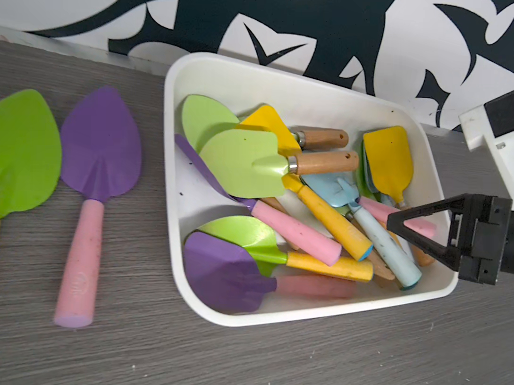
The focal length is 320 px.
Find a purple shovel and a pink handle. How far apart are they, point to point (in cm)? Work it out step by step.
Purple shovel: pixel (100, 136), depth ≈ 30.5 cm
Pink handle: pixel (75, 309), depth ≈ 23.4 cm
Difference in the image plane ≈ 14.3 cm
Depth difference = 30.5 - 23.4 = 7.1 cm
Straight-line distance = √(difference in the image plane² + depth difference²) = √(14.3² + 7.1²) = 16.0 cm
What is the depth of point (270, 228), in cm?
33.5
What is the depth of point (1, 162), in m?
0.264
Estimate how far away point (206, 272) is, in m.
0.299
